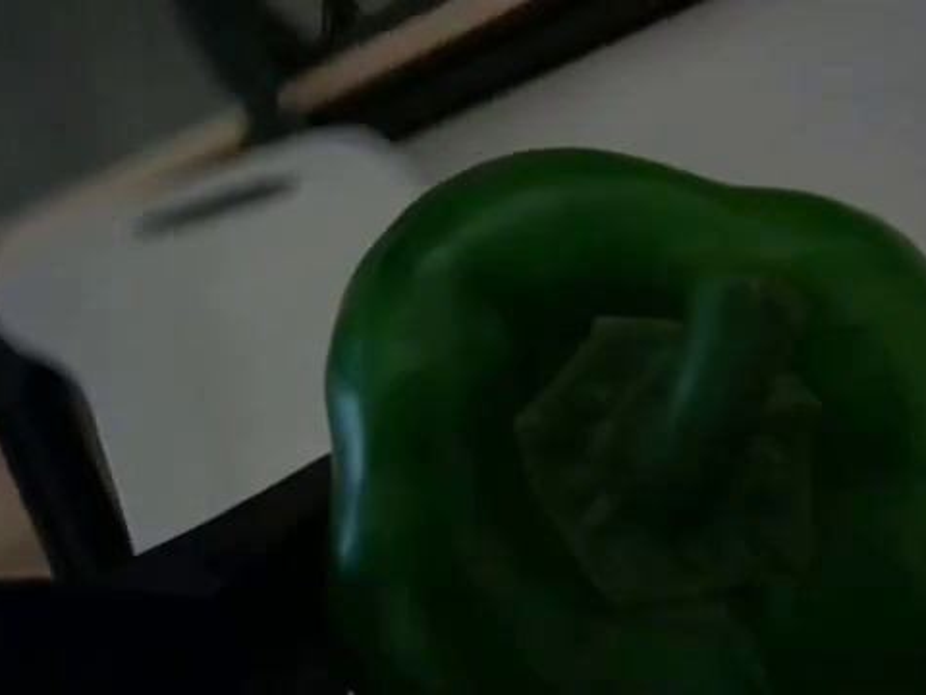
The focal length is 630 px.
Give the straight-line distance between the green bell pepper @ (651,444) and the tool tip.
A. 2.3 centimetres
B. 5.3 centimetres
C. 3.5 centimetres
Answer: B
